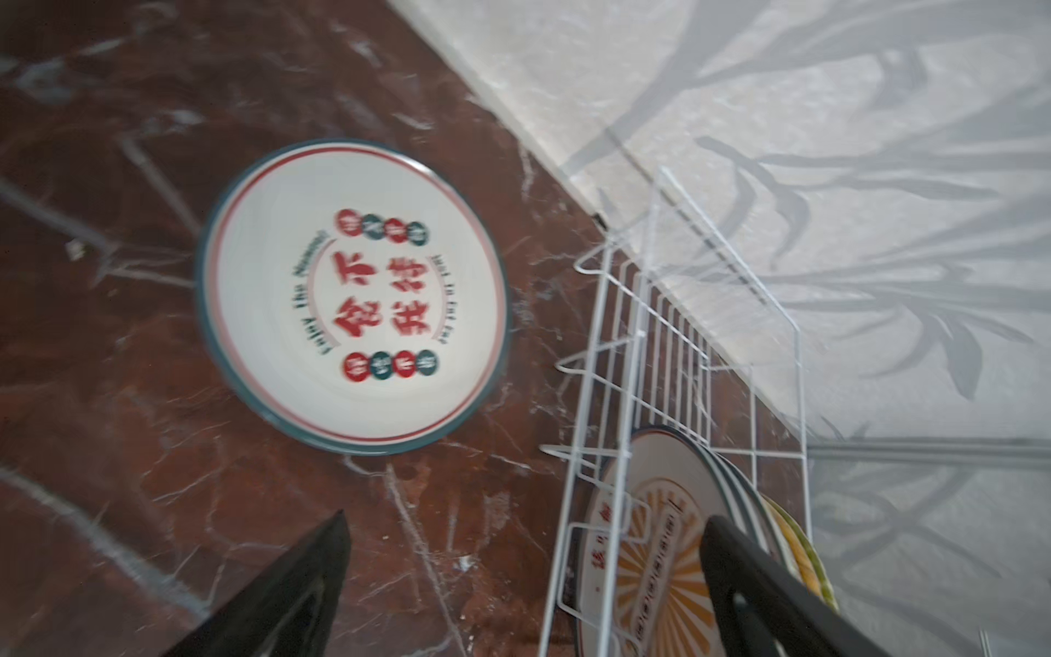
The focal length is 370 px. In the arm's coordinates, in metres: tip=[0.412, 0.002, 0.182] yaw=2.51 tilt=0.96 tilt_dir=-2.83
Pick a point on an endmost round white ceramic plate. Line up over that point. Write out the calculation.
Endmost round white ceramic plate: at (352, 283)
Going straight down, the gripper lands at: (337, 474)
Error right in the picture ≈ -0.007 m (as if seen from straight overhead; perspective puts the point's pixel right of the landing spot)
Error up in the picture ≈ 0.114 m
Picture right, in the arm's axes = (cos(yaw), sin(yaw)) = (cos(2.51), sin(2.51)) = (-0.807, 0.590)
Picture up, in the arm's axes = (-sin(yaw), cos(yaw)) = (-0.590, -0.807)
Move = error right × picture right + error up × picture up = -0.007 × (-0.807, 0.590) + 0.114 × (-0.590, -0.807) = (-0.062, -0.096) m
Goal = tip + move = (0.412, 0.002) + (-0.062, -0.096) = (0.350, -0.094) m
Distance to move = √((-0.062)² + (-0.096)²) = 0.114 m
Lined up before moving (within 0.02 m)? 0.114 ≥ 0.02, so no
